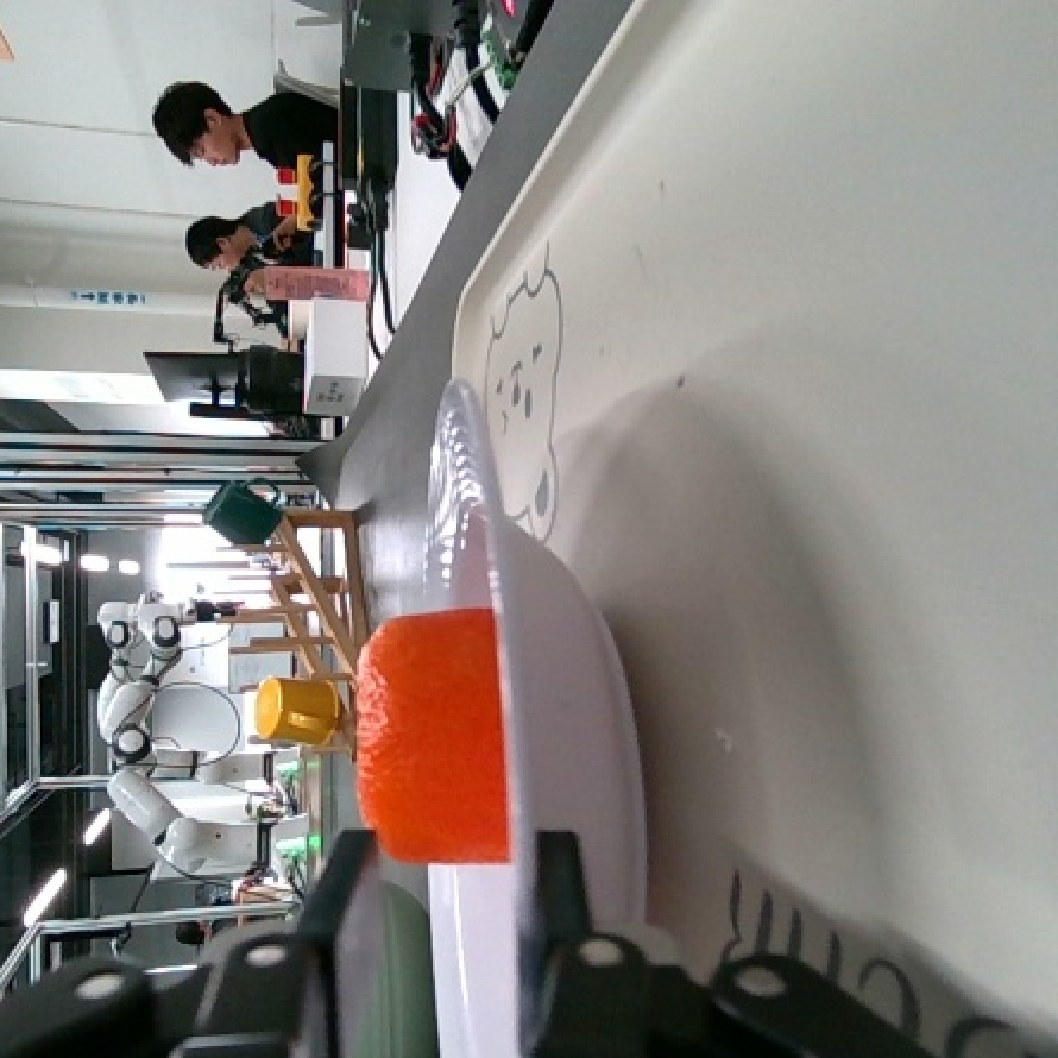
[INFO] gripper opening for the yellow cup (millimetres): 90
[INFO] shallower of the yellow cup and the orange: orange
[INFO] camera-to-plate distance (millimetres): 171
